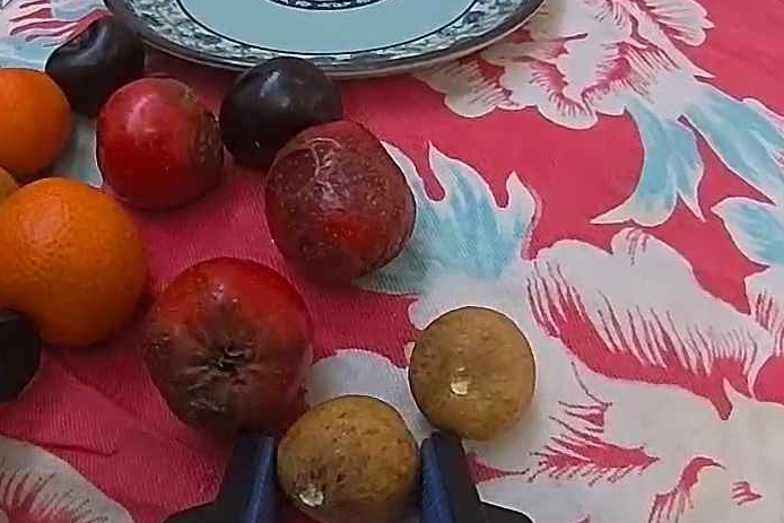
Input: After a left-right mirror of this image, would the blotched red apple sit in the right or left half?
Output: right
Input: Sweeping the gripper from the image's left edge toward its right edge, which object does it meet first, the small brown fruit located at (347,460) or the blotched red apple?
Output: the blotched red apple
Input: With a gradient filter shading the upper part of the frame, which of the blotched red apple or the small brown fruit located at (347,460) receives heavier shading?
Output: the blotched red apple
